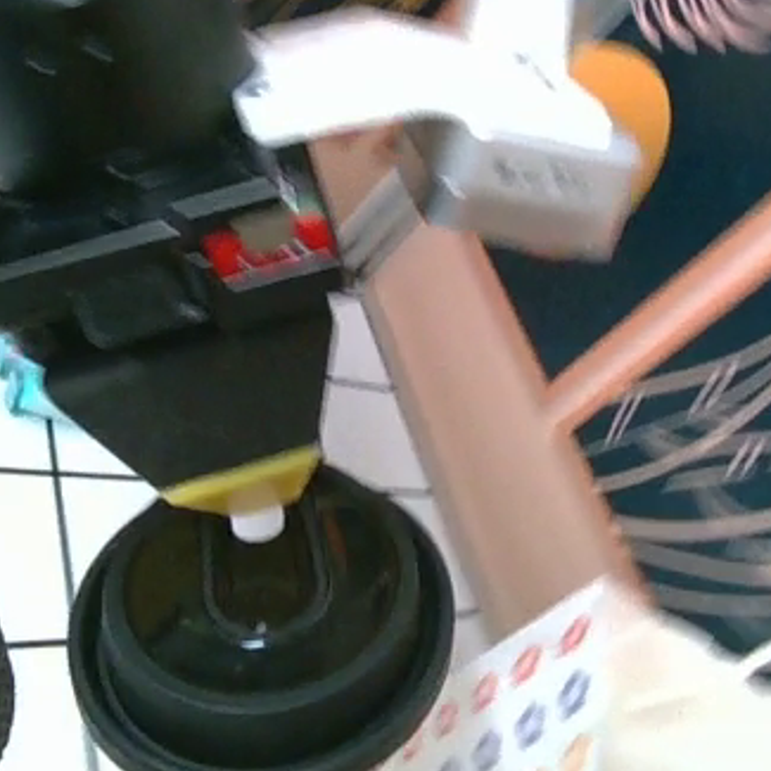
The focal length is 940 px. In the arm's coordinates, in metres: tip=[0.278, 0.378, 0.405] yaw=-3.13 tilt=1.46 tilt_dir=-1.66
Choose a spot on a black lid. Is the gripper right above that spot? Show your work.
Black lid: pixel (247, 674)
Going straight down, the gripper lands: below the image
Gap right in the image ≈ 0.026 m
Gap up in the image ≈ 0.064 m
Image right, in the arm's axes = (cos(yaw), sin(yaw)) = (cos(-3.13), sin(-3.13)) = (-1.000, -0.012)
Image up, in the arm's axes = (-sin(yaw), cos(yaw)) = (0.012, -1.000)
Move = gap right × image right + gap up × image up = 0.026 × (-1.000, -0.012) + 0.064 × (0.012, -1.000) = (-0.025, -0.064) m
Target = tip + move = (0.278, 0.378) + (-0.025, -0.064) = (0.253, 0.314) m
Distance to move = √((-0.025)² + (-0.064)²) = 0.069 m
Lined up (within 0.02 m)? 0.069 ≥ 0.02, so no
